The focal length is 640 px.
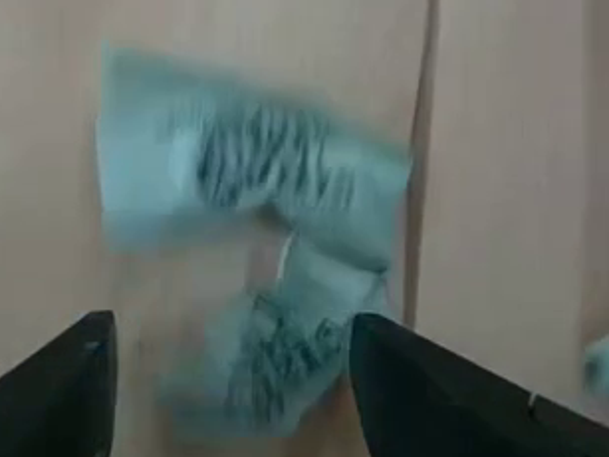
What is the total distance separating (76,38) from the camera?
0.118 metres

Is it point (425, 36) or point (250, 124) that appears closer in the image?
point (250, 124)

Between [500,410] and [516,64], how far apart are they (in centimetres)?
8.6

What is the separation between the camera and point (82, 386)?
0.251 ft

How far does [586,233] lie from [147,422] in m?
0.092

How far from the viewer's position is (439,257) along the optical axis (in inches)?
5.09

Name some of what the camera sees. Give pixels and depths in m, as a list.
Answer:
- wrapped packet (256, 159): 0.112 m

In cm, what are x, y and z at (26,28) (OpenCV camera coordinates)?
(-5.3, -3.8, 11.5)

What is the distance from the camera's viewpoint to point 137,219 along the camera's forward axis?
9.9 centimetres

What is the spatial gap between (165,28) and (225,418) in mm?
74

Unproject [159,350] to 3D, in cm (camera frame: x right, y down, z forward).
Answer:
(-2.6, 2.2, 11.3)

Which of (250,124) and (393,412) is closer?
(393,412)

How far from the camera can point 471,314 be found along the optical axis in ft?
0.424

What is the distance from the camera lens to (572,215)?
0.453 feet

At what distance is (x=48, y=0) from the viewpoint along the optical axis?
11.7 centimetres

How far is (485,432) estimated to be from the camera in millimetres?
73

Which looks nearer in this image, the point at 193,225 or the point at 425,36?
the point at 193,225
